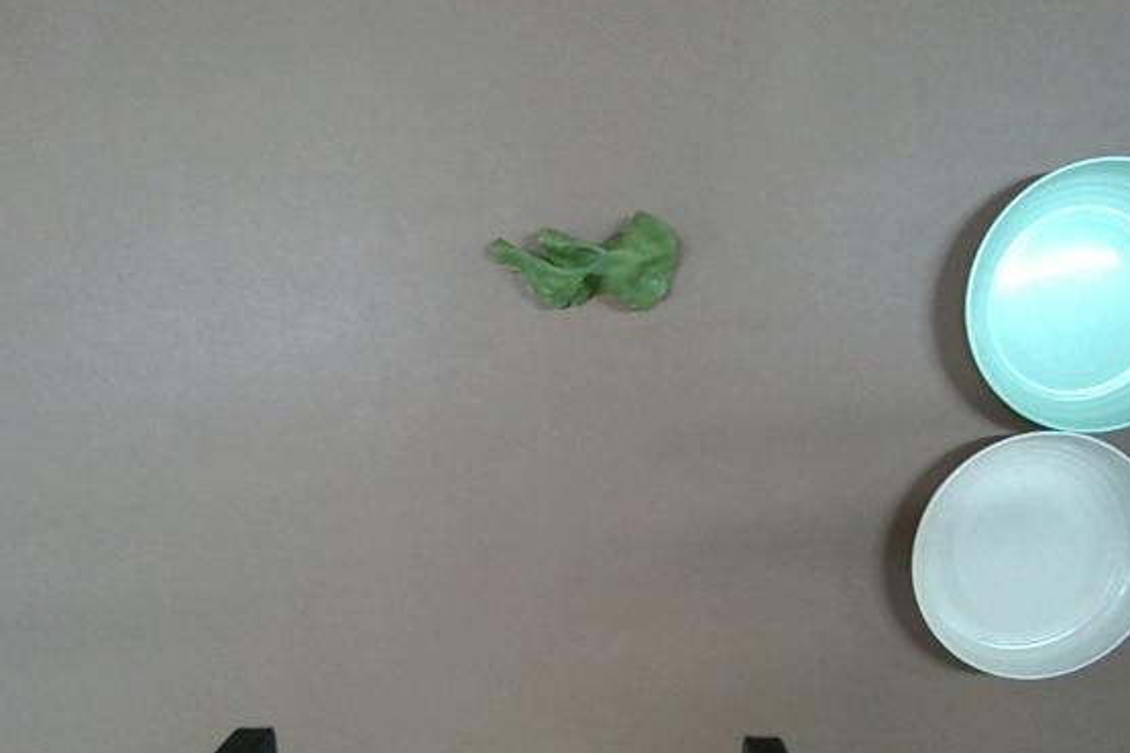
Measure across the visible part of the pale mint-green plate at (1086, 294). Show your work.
Actual span ≈ 19.5 cm
Edges: (1085, 161), (1085, 430)
Apparent span = 430 − 161 = 269 px
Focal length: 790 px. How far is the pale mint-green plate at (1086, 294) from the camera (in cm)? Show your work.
Distance from the camera = focal length × actual span / apparent span = 790 × 19.5 / 269 = 57.3 cm
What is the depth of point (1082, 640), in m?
0.627
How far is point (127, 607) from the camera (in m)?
0.635
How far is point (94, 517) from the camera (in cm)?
62.3
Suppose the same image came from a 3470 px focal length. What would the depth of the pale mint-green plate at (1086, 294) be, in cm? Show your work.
Distance from the camera = focal length × actual span / apparent span = 3470 × 19.5 / 269 = 251.5 cm
